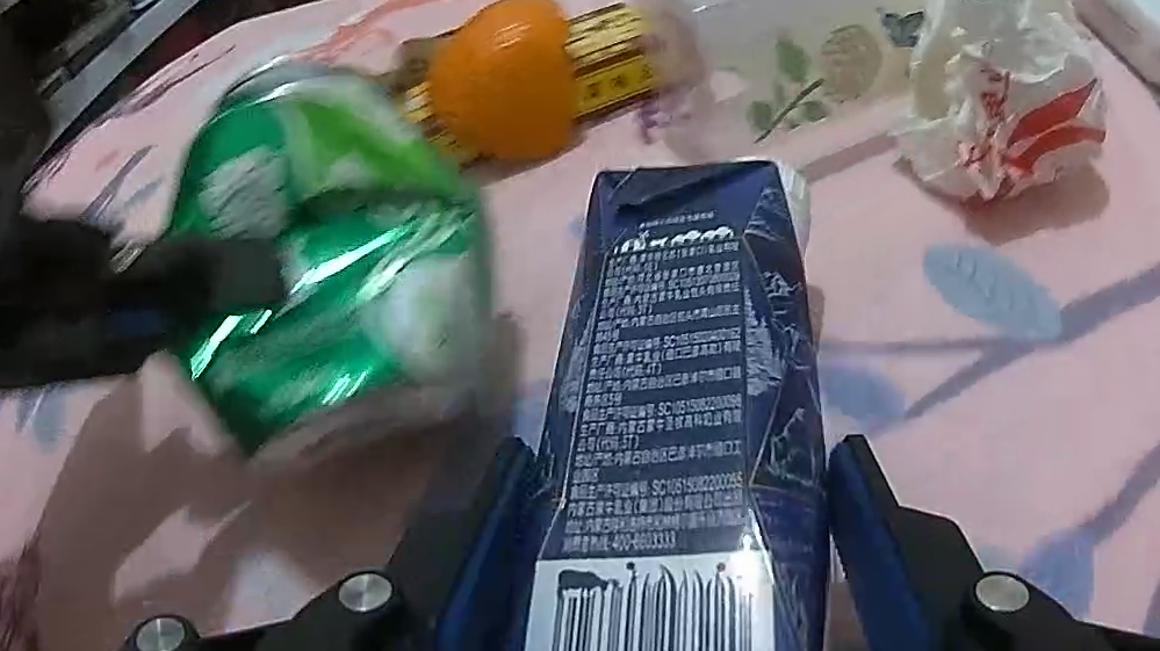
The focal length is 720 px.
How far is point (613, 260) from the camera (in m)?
0.139
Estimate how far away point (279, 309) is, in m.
0.149
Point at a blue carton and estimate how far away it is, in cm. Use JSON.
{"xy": [671, 571], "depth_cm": 9.1}
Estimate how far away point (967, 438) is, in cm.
15.6
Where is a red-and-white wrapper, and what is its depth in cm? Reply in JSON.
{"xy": [1007, 110], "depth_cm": 18.7}
